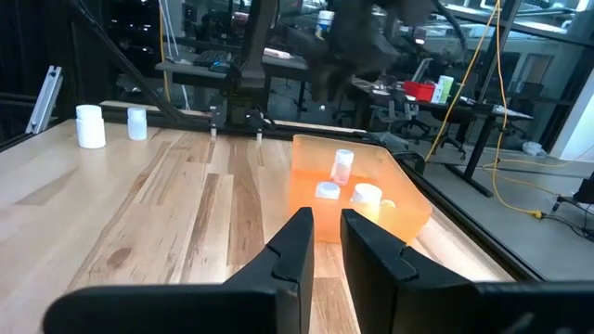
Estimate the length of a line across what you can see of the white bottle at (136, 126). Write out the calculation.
Actual span: about 6.6 cm
Edge pixels: (136, 107), (136, 139)
Apparent span = 139 - 107 = 32 px
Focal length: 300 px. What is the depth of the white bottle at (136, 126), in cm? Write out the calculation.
Distance from the camera = focal length * actual span / apparent span = 300 * 6.6 / 32 = 61.9 cm
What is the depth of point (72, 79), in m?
0.631
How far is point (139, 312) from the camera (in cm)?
3.6
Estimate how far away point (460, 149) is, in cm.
358.0
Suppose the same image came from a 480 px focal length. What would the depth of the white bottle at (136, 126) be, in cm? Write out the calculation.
Distance from the camera = focal length * actual span / apparent span = 480 * 6.6 / 32 = 99.0 cm
